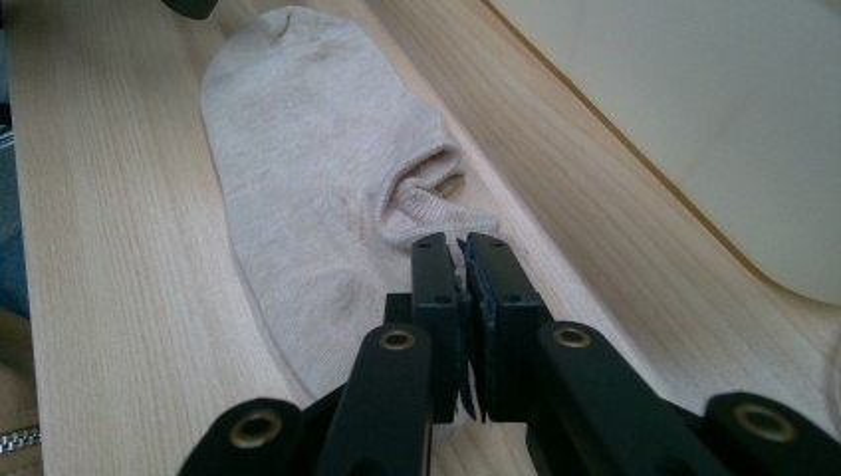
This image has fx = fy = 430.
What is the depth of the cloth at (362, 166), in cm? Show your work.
Physical size ≈ 8.5 cm
Edge pixels: (232, 237), (444, 123)
Size in pixels = √((444 − 232)² + (237 − 123)²) = 241 px
Depth = focal length × physical size ÷ size in pixels = 430 × 8.5 ÷ 241 = 15.2 cm
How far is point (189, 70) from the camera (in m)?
0.20
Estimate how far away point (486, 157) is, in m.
0.16
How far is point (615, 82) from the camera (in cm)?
13.9
